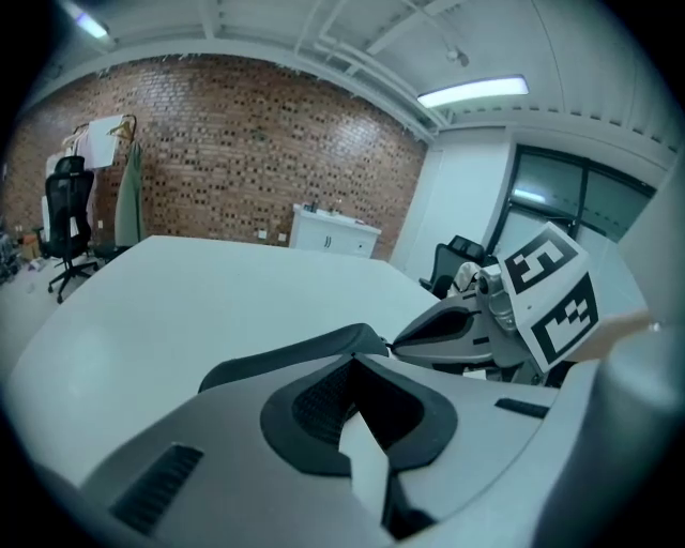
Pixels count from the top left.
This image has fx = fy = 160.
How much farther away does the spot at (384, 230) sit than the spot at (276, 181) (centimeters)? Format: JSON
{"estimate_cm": 94}

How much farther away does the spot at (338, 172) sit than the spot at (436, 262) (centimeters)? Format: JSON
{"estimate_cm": 51}

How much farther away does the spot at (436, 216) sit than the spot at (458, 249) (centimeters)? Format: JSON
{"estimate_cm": 82}

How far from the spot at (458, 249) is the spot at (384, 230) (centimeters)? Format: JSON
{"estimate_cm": 141}

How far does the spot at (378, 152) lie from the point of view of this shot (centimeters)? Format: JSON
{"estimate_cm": 188}

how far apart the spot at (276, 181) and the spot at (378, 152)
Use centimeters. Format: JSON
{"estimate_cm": 139}

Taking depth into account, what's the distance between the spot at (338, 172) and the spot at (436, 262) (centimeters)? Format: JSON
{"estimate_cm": 155}

